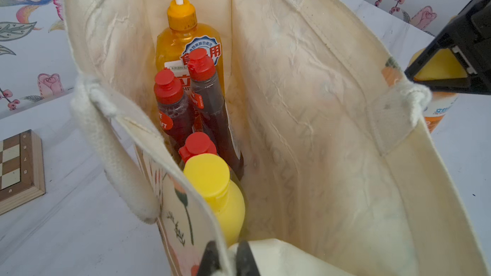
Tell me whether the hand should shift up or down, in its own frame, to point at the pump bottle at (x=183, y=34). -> Up.
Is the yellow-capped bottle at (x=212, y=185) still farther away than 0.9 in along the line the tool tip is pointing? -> Yes.
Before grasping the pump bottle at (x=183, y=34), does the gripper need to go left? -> Yes.
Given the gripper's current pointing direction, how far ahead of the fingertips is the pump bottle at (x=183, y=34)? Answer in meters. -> 0.240 m.
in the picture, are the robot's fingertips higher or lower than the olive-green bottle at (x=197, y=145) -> Lower.
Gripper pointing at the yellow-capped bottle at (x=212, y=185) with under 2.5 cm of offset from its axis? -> Yes.
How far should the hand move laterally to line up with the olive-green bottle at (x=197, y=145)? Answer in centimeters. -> 2.6 cm to the left.
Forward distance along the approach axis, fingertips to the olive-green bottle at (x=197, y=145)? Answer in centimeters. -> 10.6 cm.
